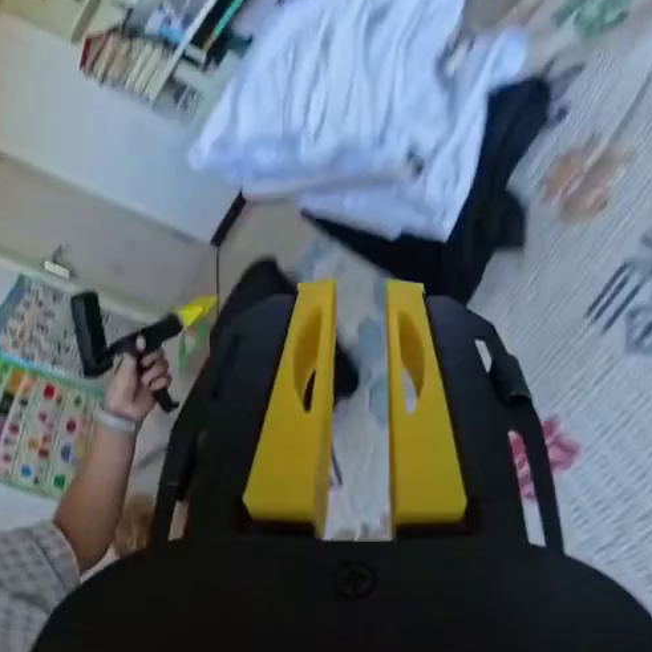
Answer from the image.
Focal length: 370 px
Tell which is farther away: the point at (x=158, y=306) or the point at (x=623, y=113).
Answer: The point at (x=158, y=306).
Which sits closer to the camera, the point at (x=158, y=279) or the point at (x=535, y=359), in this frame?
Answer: The point at (x=535, y=359).
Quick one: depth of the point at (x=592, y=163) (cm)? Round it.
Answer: 17 cm.
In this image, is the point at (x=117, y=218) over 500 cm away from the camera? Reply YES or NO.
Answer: NO.
